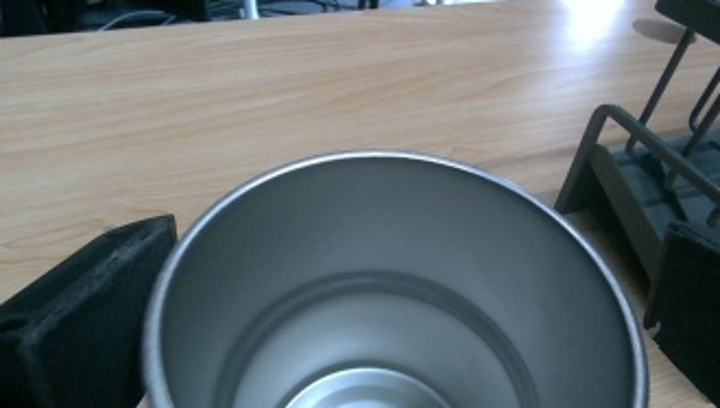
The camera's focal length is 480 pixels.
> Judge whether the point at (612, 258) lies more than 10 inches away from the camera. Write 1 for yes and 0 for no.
0
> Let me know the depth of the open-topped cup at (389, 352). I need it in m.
0.128 metres
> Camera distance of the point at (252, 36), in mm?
337 millimetres
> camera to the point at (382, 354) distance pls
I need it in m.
0.128 metres
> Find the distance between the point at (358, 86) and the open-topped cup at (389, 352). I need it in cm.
20.0 centimetres
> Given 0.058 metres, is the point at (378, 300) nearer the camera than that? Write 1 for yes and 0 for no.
0
